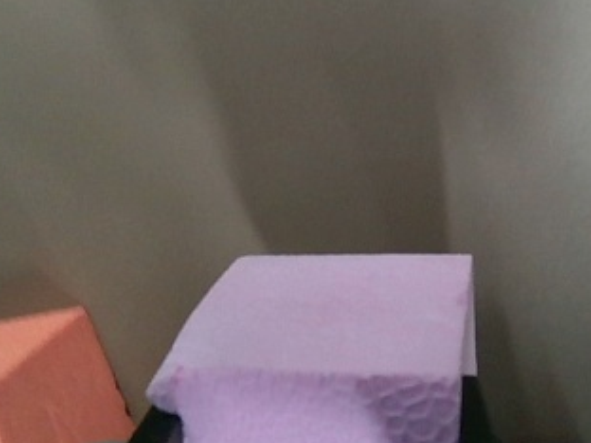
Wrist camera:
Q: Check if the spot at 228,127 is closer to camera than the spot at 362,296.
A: No.
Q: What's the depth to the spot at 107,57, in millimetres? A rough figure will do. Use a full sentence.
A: Looking through the camera, the spot at 107,57 is about 258mm away.
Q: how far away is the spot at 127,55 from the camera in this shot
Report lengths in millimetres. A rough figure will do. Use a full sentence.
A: In this image, the depth of the spot at 127,55 is roughly 255mm.
